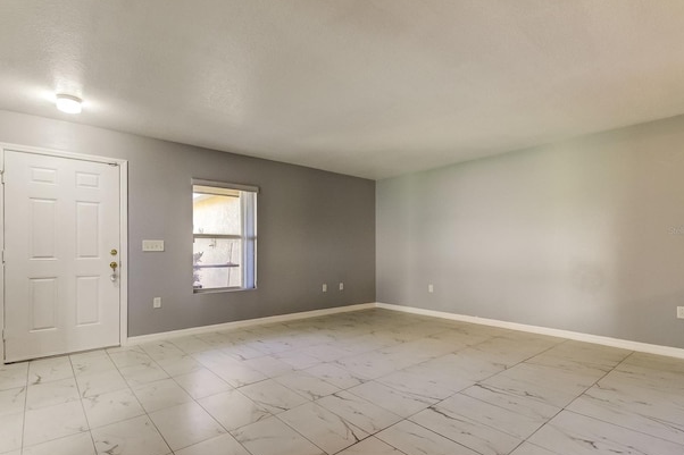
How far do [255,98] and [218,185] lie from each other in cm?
192

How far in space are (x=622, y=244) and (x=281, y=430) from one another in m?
3.98

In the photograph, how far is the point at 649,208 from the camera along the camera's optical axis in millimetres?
3673

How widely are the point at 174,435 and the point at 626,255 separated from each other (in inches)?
178

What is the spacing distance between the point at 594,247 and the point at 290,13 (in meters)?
4.06

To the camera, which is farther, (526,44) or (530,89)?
(530,89)

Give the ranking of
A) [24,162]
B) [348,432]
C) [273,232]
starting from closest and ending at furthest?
[348,432] < [24,162] < [273,232]

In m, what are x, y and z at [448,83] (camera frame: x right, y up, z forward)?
(0.85, 1.15, 2.82)

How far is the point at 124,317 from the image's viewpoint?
3.99 m

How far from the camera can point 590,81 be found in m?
2.78

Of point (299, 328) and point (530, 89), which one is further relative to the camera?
point (299, 328)

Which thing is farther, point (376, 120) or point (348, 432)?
point (376, 120)

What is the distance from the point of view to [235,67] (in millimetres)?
2580

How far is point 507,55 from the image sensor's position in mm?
2405

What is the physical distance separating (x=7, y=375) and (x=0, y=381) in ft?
0.58

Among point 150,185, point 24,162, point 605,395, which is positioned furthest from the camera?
point 150,185

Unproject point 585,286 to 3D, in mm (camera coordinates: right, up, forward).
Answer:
(2835, -689, 4072)

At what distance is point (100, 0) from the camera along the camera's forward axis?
6.18 feet

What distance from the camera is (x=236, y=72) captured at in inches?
104

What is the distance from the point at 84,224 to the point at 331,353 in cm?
299

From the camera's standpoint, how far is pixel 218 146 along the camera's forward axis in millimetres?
4603

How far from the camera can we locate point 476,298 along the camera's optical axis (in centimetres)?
509

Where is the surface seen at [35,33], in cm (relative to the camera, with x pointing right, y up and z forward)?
(-185, 117, 216)
